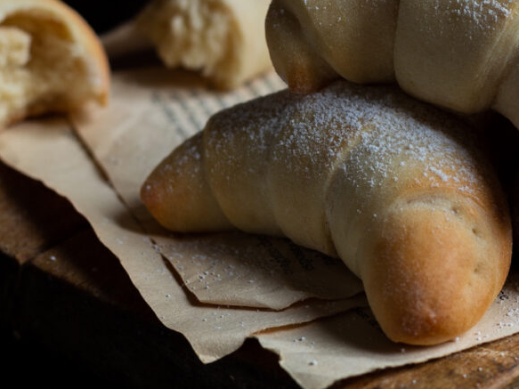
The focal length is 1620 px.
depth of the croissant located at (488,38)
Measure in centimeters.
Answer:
Approximately 45.8 cm.
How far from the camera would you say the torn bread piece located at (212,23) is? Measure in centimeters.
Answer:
Approximately 60.5 cm.
